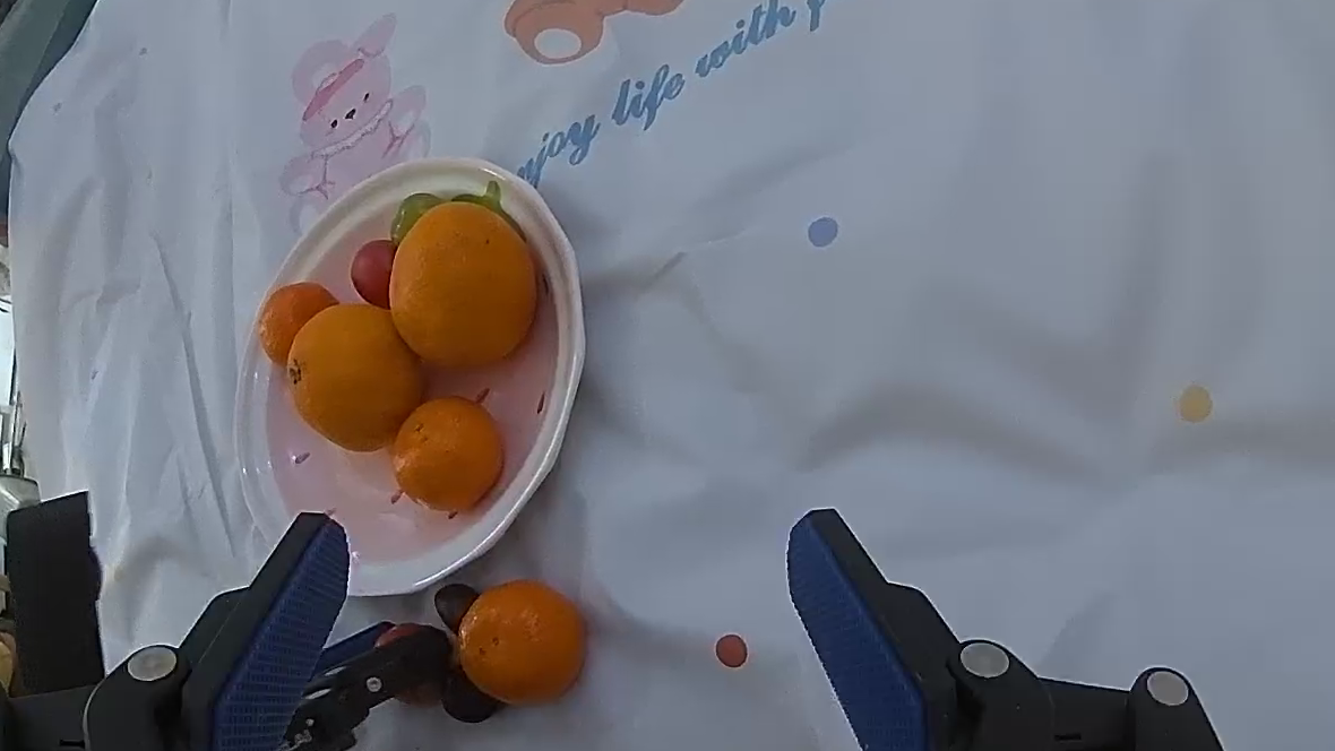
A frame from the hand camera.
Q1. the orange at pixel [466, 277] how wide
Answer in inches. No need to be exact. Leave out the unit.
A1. 2

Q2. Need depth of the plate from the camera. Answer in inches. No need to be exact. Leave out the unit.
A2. 11

